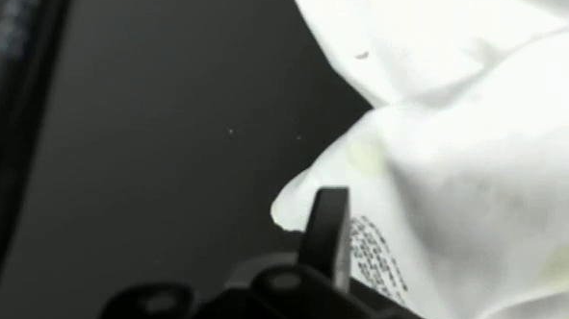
Which of these is closer to the viewer: pixel (423, 85) or the towel seen at (560, 103)? Answer 'none' if you can't see it. towel seen at (560, 103)
Along the viewing direction, how far away is pixel (202, 28)? Answer in inches. Just the number. 8.8
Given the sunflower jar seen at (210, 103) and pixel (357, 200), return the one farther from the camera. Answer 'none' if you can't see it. none
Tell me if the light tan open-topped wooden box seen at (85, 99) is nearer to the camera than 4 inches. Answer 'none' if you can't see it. none
